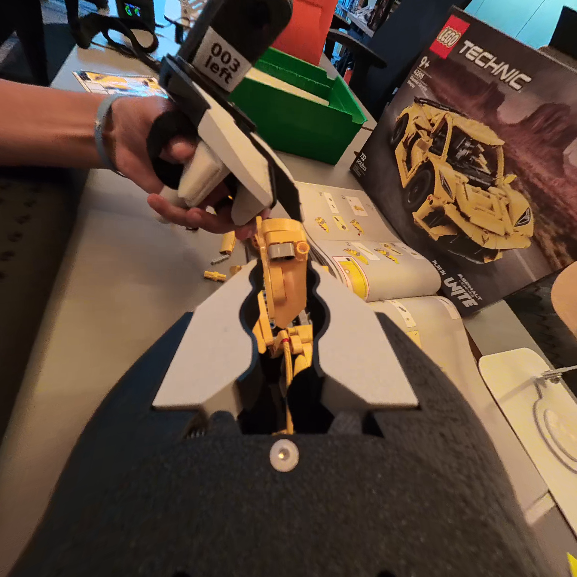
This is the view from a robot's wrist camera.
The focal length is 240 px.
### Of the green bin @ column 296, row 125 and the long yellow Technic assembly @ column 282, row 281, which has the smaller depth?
The long yellow Technic assembly.

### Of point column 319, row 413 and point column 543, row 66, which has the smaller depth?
Point column 319, row 413.

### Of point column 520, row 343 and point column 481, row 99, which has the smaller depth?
Point column 481, row 99.

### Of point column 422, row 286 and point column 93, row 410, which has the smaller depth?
Point column 93, row 410.

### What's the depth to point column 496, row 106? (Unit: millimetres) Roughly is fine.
322 millimeters.

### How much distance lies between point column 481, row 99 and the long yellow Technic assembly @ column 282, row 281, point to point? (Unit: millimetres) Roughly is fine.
419 millimeters.

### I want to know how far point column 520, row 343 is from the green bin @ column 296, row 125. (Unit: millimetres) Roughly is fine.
545 millimeters.

